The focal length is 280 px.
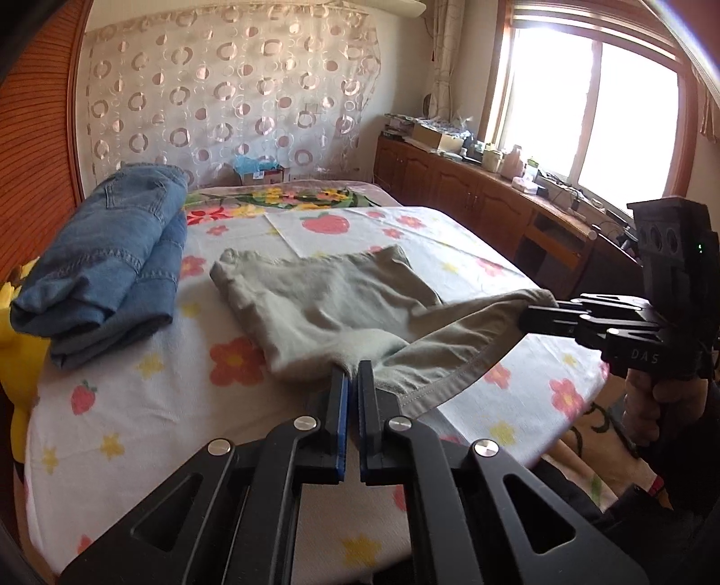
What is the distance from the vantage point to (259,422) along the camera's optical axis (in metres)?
0.18

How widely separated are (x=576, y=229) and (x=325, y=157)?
5.882ft

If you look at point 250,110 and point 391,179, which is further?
point 391,179

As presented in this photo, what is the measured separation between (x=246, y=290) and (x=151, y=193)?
0.604ft

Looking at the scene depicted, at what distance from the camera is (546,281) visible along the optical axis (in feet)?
4.79

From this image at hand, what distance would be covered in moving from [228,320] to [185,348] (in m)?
0.05

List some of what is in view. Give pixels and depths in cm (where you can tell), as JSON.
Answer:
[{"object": "bright window", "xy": [593, 116]}, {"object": "cluttered wooden cabinet", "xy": [473, 189], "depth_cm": 143.8}, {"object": "circle-patterned curtain", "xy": [225, 90], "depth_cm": 132.2}, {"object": "grey-green pants", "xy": [324, 310], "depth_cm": 25.2}, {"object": "flowered bedsheet", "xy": [135, 405], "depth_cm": 15.9}]

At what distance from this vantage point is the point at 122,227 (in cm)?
19.7

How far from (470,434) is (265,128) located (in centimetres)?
211.2

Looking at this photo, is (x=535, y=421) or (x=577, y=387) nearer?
(x=535, y=421)

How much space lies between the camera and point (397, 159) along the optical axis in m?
1.94

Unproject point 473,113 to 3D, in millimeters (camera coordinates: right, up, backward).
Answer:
(885, 1416, -1582)

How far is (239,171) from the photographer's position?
5.420 feet

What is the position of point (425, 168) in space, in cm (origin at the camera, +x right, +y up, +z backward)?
(49.0, 93.0, -172.6)

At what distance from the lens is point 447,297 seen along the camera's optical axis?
0.32 meters

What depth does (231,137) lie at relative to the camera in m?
1.56

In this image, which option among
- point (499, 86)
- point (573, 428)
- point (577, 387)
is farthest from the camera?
point (499, 86)

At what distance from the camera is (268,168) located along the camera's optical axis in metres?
1.74
